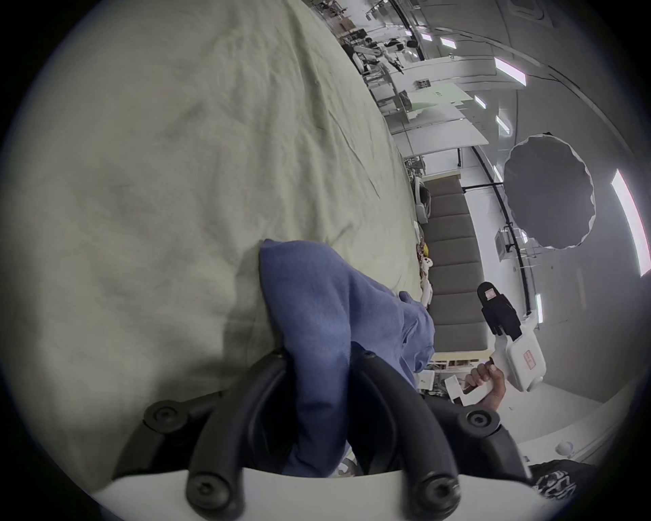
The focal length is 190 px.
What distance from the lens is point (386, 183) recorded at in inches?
15.85

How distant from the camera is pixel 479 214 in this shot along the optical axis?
606.2 centimetres

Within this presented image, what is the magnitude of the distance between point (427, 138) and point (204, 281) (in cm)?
347.6

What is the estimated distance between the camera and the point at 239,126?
79 mm

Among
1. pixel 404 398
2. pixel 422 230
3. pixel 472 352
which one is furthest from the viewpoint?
pixel 422 230

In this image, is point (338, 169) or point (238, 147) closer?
point (238, 147)

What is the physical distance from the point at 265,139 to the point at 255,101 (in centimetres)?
3.0

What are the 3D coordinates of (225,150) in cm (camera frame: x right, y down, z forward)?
(-4.7, -5.2, 7.3)

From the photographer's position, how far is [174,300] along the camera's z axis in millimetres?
52

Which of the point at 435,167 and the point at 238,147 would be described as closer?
the point at 238,147

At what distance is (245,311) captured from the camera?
3.09 inches

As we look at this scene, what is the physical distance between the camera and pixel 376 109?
2.150 feet

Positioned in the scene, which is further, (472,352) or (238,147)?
(472,352)

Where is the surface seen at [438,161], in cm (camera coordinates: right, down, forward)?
(527.6, -466.0, 715.5)

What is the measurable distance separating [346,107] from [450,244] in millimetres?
998

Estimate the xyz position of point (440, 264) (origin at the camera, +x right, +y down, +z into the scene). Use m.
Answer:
(0.647, 0.018, 0.961)

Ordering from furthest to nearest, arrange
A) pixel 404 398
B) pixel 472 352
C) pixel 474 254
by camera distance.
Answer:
pixel 474 254 → pixel 472 352 → pixel 404 398

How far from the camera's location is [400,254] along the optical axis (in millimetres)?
428

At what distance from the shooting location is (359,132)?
28.2 centimetres

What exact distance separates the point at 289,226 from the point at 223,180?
0.047 metres

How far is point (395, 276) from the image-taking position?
0.339m

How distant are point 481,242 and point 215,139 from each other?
833.2 centimetres

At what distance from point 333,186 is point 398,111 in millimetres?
4313
